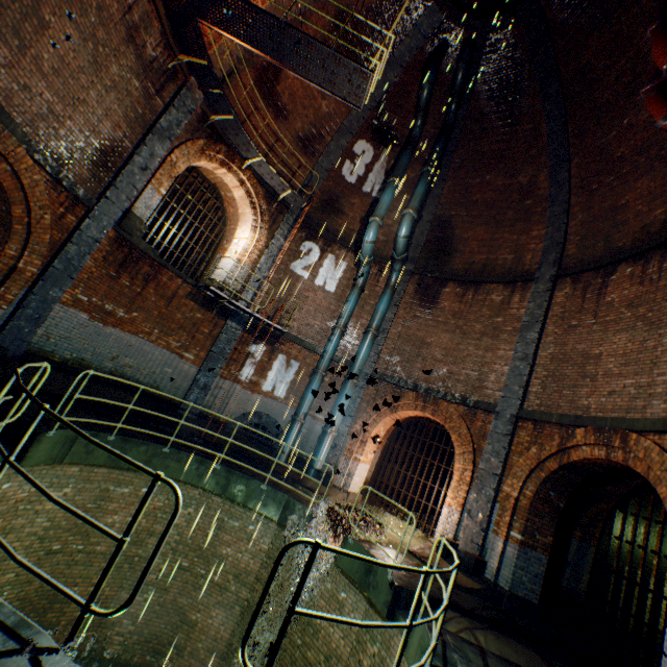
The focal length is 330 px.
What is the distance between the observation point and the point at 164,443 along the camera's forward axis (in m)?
8.80

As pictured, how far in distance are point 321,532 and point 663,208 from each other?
12646 mm

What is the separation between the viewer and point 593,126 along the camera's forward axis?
11.1 metres

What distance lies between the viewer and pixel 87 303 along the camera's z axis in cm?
958

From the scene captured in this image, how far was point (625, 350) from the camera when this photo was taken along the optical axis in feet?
26.9

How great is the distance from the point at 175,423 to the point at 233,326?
3.97m

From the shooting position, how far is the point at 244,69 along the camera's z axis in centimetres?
1161

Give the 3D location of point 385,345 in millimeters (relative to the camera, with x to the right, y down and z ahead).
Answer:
(2144, 498, 13859)

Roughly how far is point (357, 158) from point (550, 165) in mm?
7641

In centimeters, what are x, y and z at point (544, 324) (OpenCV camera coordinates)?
(682, -29, 1078)

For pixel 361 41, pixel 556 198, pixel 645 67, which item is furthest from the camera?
pixel 361 41

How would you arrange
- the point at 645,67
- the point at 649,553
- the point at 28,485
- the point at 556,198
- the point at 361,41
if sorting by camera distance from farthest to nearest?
1. the point at 361,41
2. the point at 556,198
3. the point at 645,67
4. the point at 649,553
5. the point at 28,485

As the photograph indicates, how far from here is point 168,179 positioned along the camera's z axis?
10.7 meters

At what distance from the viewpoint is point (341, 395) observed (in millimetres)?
12922

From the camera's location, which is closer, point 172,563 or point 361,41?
point 172,563

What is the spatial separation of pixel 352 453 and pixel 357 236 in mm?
9474

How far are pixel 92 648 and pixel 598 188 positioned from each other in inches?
763

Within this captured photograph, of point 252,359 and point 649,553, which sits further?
point 252,359

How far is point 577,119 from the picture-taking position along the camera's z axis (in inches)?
451

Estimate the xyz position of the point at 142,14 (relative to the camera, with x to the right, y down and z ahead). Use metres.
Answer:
(-4.70, -7.85, 8.20)

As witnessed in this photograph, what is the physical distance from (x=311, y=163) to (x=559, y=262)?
1050 centimetres

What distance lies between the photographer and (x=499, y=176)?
13.8m

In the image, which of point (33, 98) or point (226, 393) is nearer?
point (33, 98)
